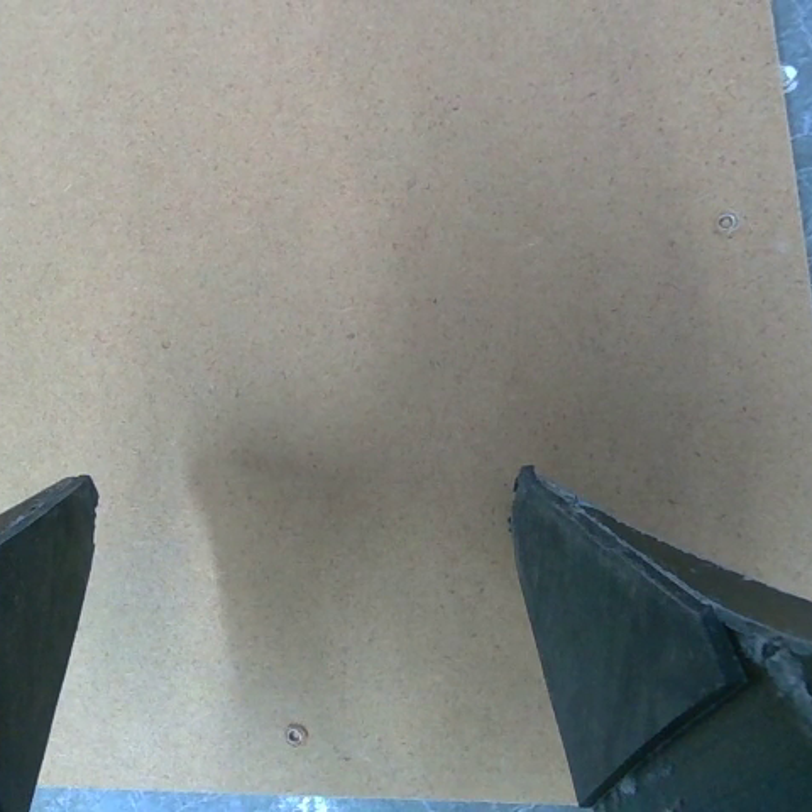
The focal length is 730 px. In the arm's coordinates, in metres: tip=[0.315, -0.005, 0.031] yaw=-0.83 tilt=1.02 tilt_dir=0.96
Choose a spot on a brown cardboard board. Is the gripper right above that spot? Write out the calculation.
Brown cardboard board: at (279, 261)
Where the gripper would land: (331, 489)
Gap right in the picture ~ -0.012 m
Gap up in the picture ~ 0.054 m
Picture right, in the arm's axes = (cos(yaw), sin(yaw)) = (cos(-0.83), sin(-0.83)) = (0.675, -0.738)
Picture up, in the arm's axes = (-sin(yaw), cos(yaw)) = (0.738, 0.675)
Move = gap right * picture right + gap up * picture up = -0.012 * (0.675, -0.738) + 0.054 * (0.738, 0.675) = (0.032, 0.045) m
Target = tip + move = (0.315, -0.005) + (0.032, 0.045) = (0.347, 0.040) m
Distance to move = sqrt(0.032**2 + 0.045**2) = 0.055 m
Lined up (within 0.02 m)? 0.055 >= 0.02, so no
